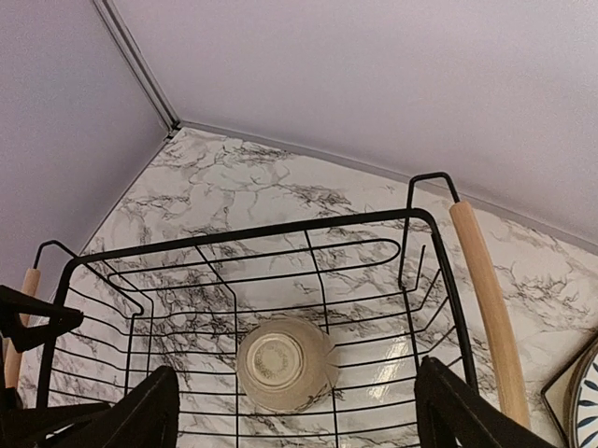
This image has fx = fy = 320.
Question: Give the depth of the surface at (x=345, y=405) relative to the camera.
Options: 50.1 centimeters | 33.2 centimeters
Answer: 33.2 centimeters

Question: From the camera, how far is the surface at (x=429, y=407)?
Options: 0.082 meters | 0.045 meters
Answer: 0.082 meters

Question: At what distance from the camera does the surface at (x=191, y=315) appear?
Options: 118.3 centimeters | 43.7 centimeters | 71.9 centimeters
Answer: 43.7 centimeters

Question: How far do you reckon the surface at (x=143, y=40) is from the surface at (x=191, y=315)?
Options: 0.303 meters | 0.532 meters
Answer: 0.532 meters

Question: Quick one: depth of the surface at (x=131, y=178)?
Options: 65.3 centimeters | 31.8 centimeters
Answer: 65.3 centimeters

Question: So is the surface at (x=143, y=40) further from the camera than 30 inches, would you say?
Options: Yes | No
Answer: No

